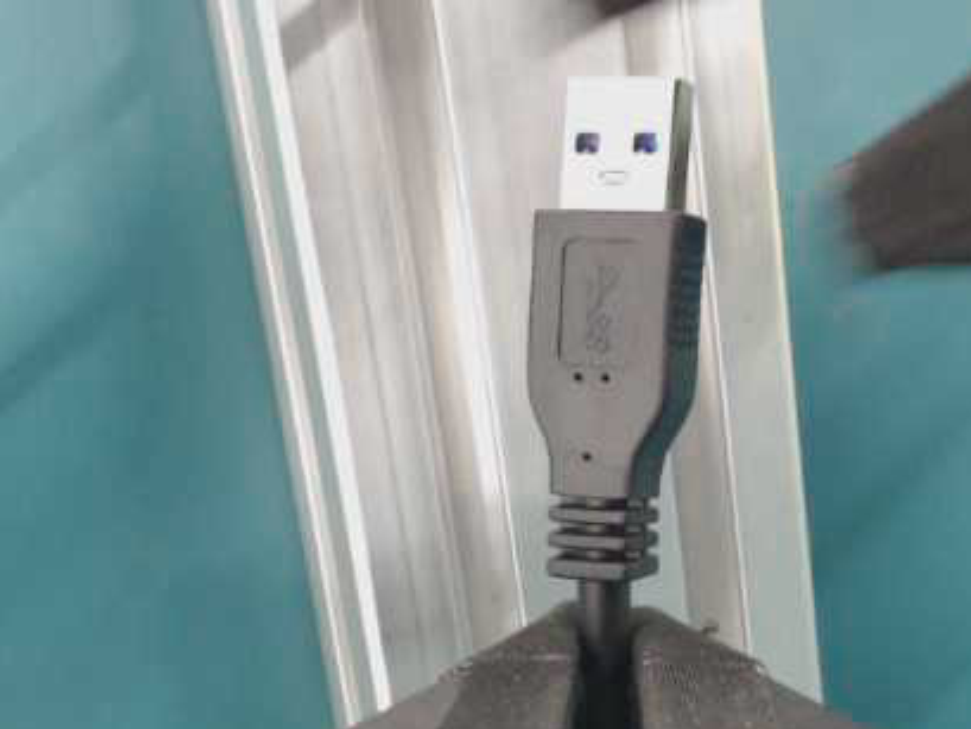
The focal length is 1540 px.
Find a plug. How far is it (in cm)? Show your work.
Pixel: (616, 283)
Endpoints: (599, 581), (628, 78)
Span in pixels = sqrt((628 - 599)^2 + (581 - 78)^2) = 504 px
Real span: about 4.2 cm
Distance from the camera = focal length * real span / span in pixels = 1540 * 4.2 / 504 = 12.8 cm
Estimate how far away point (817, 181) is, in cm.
22.3
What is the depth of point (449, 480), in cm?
17.7
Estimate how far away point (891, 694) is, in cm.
24.8
